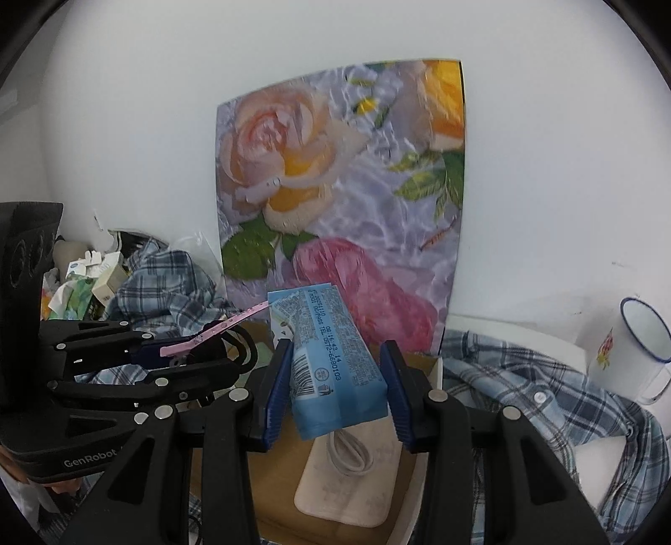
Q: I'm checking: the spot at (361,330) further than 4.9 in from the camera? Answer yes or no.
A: Yes.
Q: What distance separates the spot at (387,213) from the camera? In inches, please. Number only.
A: 8.7
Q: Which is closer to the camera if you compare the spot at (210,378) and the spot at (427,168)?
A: spot at (210,378)
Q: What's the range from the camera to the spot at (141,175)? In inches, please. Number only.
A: 16.1
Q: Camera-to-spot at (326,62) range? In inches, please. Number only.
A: 8.0
